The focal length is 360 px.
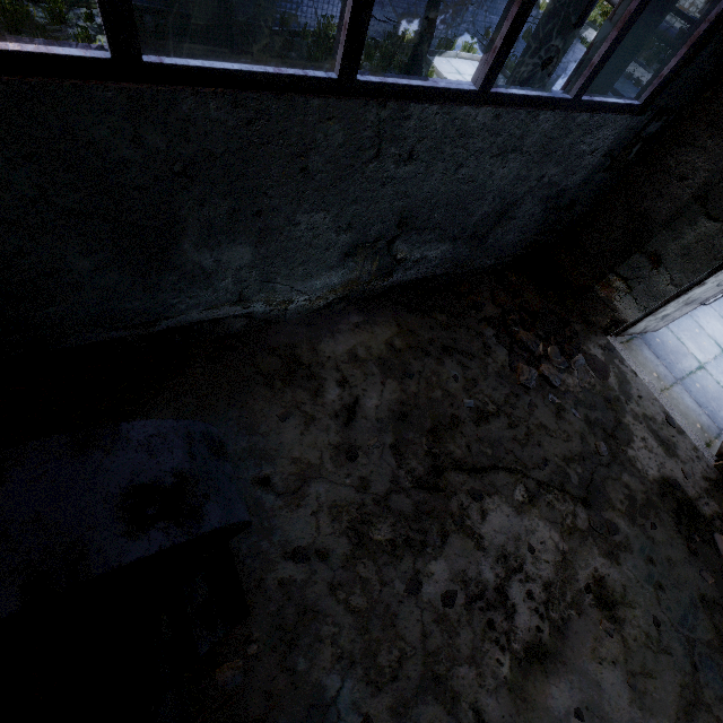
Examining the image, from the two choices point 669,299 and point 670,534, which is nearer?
point 670,534

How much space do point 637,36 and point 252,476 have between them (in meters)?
6.81

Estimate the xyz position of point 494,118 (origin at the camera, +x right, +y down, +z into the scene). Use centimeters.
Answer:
(121, -221, 329)

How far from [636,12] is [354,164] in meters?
2.72

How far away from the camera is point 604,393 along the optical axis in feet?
18.2

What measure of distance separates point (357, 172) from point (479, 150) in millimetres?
1356

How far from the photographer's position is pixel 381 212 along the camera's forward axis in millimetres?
3691

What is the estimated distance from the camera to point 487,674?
3324 mm

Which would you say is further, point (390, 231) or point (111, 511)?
point (390, 231)

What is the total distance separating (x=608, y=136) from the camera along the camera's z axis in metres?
4.35

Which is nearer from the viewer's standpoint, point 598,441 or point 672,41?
point 598,441

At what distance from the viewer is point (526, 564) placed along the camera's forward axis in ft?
12.9

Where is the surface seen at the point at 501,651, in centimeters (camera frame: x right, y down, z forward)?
(133, 276, 345)

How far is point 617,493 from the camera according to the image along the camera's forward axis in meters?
4.73

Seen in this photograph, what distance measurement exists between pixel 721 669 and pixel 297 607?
186 inches

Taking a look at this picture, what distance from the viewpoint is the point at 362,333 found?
15.9 ft

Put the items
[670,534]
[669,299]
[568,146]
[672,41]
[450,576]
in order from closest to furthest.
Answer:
[450,576]
[568,146]
[670,534]
[669,299]
[672,41]

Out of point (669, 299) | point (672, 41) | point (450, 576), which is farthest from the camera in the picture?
point (672, 41)

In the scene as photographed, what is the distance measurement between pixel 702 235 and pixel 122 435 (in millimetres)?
6870

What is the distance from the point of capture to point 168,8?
7551 millimetres

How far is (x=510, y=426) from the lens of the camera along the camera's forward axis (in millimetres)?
4773

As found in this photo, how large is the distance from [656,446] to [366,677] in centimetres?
508

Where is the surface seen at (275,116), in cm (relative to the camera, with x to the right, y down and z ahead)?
(-58, -163, 241)
